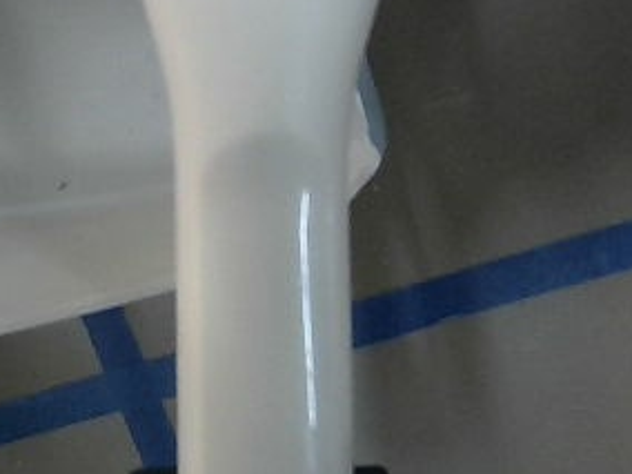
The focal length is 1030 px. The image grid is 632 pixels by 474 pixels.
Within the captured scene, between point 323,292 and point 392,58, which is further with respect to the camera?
point 392,58

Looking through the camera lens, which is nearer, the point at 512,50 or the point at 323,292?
the point at 323,292

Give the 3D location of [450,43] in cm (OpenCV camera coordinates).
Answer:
(2.5, -3.7, 19.8)

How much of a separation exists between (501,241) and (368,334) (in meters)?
0.033

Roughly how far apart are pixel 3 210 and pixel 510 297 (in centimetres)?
10.4

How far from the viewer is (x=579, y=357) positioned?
21.7cm

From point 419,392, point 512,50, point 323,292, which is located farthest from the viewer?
point 419,392

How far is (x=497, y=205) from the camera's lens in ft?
0.682

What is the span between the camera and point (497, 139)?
203mm

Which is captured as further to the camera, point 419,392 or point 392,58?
point 419,392

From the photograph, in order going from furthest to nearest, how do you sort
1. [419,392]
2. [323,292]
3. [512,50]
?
1. [419,392]
2. [512,50]
3. [323,292]

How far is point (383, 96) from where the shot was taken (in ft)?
0.662

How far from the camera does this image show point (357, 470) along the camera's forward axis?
0.157 m

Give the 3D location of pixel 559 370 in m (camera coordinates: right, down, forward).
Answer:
(0.048, 0.027, 0.219)

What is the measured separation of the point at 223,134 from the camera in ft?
0.444

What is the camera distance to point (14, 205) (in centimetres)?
20.9

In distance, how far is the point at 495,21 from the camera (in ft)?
0.642

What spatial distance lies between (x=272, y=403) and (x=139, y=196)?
0.079m

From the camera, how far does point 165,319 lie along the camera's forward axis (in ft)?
0.724

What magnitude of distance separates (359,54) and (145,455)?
124 millimetres

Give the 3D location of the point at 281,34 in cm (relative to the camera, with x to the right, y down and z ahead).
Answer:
(-0.4, -2.6, 13.4)
